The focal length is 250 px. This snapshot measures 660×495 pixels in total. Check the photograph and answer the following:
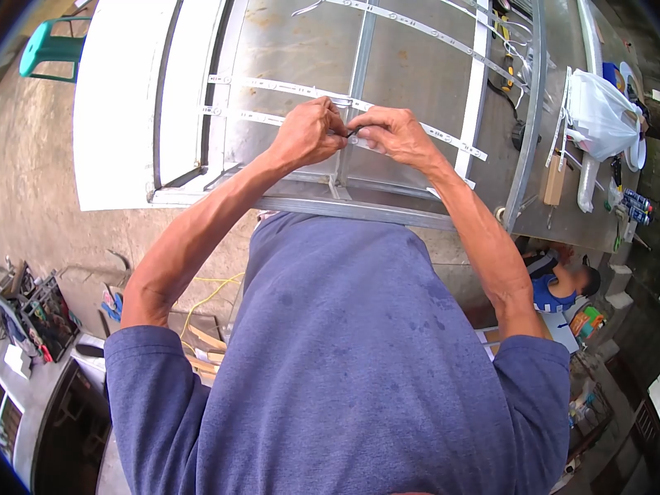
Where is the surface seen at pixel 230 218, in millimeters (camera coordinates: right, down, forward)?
(-117, -34, 281)

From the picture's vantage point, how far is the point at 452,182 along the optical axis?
0.31m

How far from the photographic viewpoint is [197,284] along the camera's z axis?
1.47m

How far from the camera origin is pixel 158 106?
0.807 feet

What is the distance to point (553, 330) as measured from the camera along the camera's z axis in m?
1.35

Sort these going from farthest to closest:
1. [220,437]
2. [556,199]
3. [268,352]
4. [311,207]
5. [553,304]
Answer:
[553,304] → [556,199] → [311,207] → [268,352] → [220,437]

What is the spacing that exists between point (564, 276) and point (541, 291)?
196mm

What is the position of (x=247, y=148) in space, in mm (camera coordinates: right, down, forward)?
(-170, -203, 473)

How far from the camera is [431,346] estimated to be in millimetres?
206

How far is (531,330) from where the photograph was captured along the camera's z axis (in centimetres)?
22.2

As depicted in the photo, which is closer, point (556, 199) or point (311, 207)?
point (311, 207)

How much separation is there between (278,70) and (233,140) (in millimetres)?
170

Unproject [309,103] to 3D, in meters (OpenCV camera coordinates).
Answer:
(-0.029, -0.200, 0.310)

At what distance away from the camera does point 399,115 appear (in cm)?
29.9

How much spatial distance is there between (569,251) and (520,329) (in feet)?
5.74

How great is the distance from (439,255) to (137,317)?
160.6 cm

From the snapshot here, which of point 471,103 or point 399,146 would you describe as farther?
point 471,103

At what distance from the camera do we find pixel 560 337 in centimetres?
128.8

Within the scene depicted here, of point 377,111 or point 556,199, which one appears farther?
point 556,199

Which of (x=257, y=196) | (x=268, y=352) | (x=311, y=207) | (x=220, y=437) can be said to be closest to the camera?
(x=220, y=437)

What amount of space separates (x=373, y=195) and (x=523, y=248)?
1.56 meters

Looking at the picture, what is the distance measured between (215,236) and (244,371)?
167 mm

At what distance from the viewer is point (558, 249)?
1.17m
